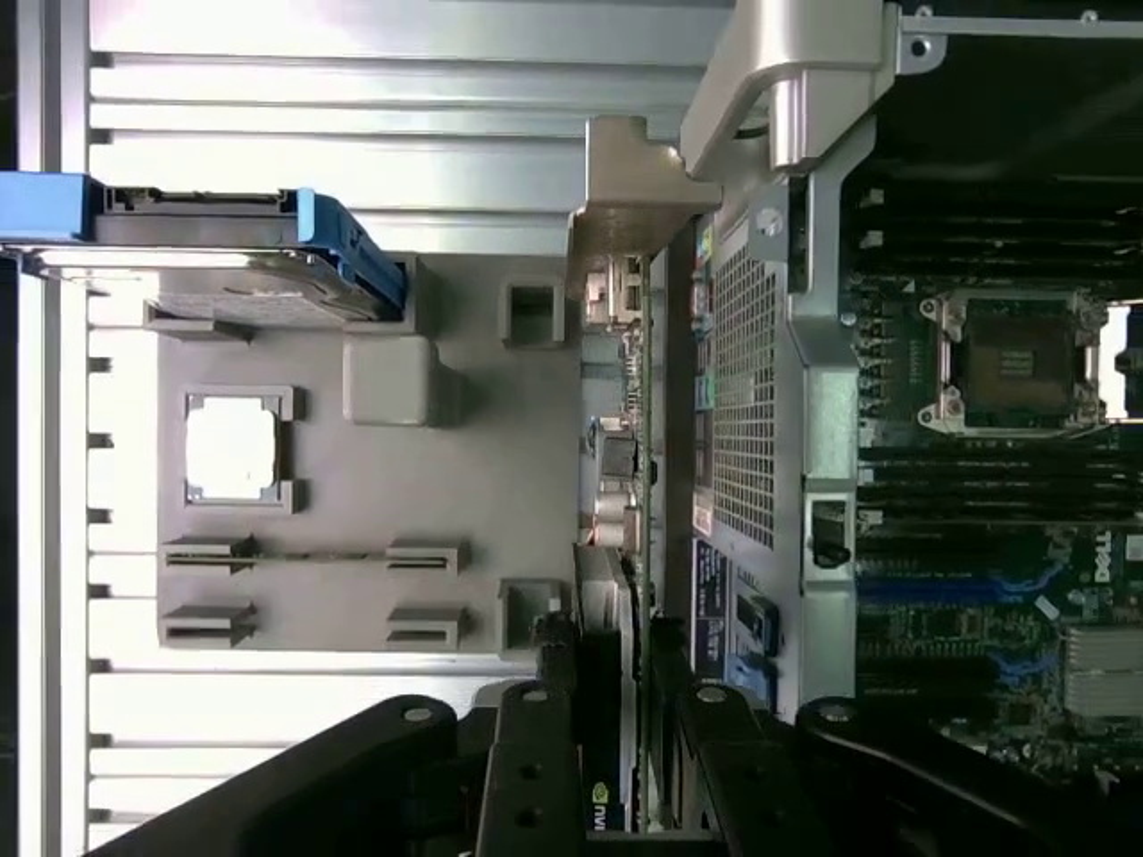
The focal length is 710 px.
Prompt: Does the CPU socket seen at [1018, 352] surpass 6 centimeters in width? Yes or no?
Response: Yes.

Prompt: The CPU socket seen at [1018, 352] — depth? Report lengths in centimetres. Leave out the unit.
Response: 35.6

